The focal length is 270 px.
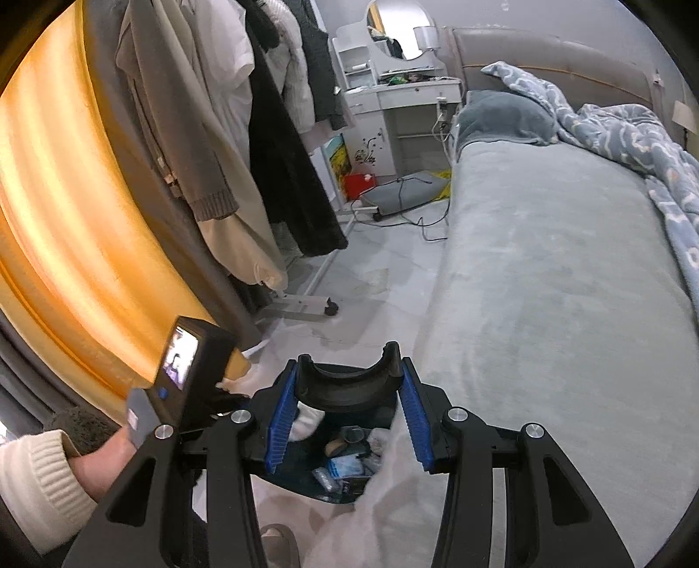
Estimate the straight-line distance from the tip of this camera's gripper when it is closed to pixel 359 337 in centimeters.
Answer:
70.4

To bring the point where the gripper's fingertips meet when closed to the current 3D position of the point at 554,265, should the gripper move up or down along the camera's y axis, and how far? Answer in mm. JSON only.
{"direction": "up", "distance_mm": 72}

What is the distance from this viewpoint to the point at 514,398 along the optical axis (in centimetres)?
17.1

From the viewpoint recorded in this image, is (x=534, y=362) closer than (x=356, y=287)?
Yes

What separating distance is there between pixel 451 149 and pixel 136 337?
5.047 feet

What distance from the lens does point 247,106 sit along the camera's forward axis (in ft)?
1.513

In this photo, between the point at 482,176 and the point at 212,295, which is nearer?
the point at 482,176

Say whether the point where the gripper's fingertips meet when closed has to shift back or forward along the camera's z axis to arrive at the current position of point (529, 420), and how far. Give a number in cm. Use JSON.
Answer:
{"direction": "forward", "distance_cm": 2.4}

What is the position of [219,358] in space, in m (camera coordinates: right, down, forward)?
(-0.096, 0.046, 0.177)

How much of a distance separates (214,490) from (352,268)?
41.96 inches

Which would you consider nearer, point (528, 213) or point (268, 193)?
point (528, 213)

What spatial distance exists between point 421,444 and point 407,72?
179.9 cm

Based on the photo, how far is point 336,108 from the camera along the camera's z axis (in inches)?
34.12

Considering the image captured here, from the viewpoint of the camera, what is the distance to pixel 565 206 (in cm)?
33.9

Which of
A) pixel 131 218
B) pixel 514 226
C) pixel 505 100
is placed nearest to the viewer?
pixel 514 226

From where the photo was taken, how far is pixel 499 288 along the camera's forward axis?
266 mm

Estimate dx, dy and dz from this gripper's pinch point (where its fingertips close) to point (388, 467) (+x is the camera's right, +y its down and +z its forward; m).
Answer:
(0.032, 0.110, 0.063)

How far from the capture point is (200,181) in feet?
1.227

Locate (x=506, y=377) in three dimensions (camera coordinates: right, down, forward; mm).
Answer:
(130, 69, 187)

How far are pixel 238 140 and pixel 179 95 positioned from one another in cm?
20.8

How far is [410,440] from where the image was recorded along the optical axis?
0.637 ft

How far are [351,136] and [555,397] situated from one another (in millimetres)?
1704

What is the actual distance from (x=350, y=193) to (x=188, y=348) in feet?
5.020

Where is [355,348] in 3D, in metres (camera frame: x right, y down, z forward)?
(0.019, 0.160, 0.800)

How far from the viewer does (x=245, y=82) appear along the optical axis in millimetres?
411

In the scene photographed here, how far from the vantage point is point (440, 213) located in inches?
48.39

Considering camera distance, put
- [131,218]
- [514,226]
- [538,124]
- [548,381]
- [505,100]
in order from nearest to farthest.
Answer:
[548,381]
[514,226]
[131,218]
[538,124]
[505,100]
